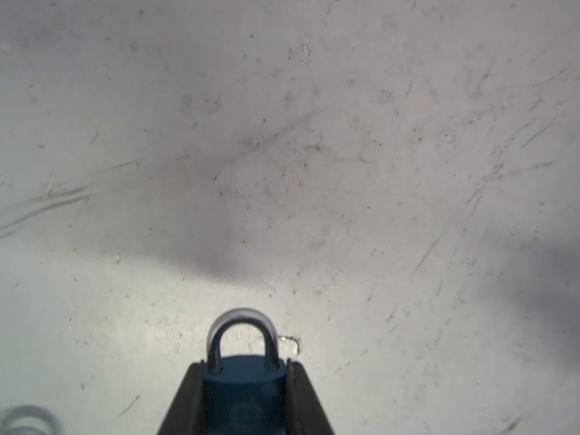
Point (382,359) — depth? 16.4 centimeters
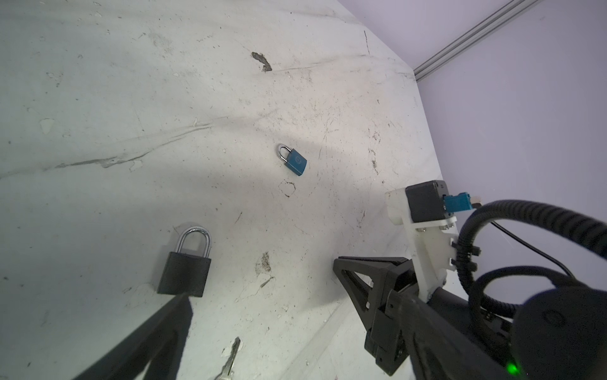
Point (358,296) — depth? 23.5 centimeters
